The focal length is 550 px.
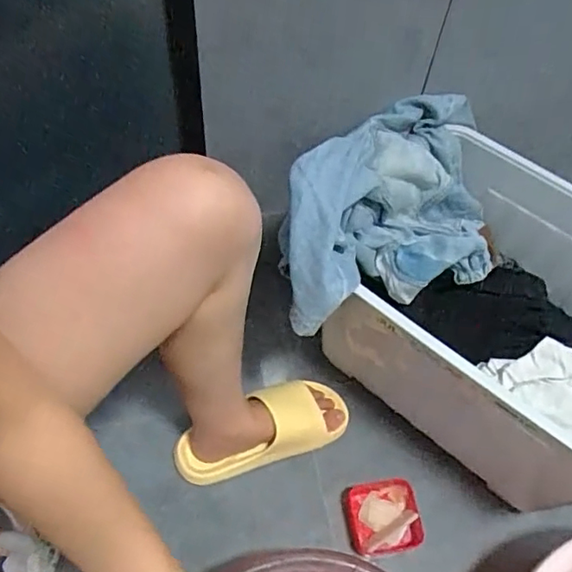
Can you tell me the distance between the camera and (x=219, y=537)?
0.727m

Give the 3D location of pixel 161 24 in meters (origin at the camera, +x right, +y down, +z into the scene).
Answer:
(-0.107, -0.225, 0.471)

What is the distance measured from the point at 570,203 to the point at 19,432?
0.660 m

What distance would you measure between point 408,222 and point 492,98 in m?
0.296

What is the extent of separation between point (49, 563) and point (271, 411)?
318 millimetres

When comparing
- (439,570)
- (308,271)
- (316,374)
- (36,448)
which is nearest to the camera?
(36,448)

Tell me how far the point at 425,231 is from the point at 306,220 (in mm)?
201

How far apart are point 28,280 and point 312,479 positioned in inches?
19.97

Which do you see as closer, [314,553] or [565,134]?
[314,553]

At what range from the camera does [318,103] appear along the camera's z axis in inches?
35.00

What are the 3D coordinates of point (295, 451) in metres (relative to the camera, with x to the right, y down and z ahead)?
(0.013, 0.232, 0.767)

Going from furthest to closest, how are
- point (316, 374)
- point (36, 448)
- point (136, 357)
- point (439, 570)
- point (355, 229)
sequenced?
point (316, 374), point (439, 570), point (355, 229), point (136, 357), point (36, 448)

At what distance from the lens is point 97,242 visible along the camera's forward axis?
0.427m

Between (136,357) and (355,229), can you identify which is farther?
(355,229)

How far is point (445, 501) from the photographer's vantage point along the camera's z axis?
0.760 m

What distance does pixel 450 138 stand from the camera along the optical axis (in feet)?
2.440

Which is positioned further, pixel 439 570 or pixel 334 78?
pixel 334 78

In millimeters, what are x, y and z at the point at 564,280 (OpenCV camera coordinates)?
(392, -8, 771)

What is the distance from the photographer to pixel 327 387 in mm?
816

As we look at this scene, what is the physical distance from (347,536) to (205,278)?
45.8cm

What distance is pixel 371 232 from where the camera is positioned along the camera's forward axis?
2.150 ft

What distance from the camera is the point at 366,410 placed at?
0.820 metres

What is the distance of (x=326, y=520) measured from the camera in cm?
74.7
